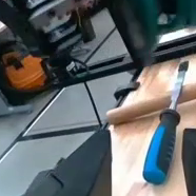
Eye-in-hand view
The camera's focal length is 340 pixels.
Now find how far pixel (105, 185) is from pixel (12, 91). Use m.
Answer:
around 3.62 m
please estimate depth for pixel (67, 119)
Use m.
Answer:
around 2.84 m
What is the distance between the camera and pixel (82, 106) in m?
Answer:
around 2.93 m
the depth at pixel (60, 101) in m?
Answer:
around 3.30 m
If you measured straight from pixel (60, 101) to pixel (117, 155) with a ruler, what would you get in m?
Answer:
around 2.76 m
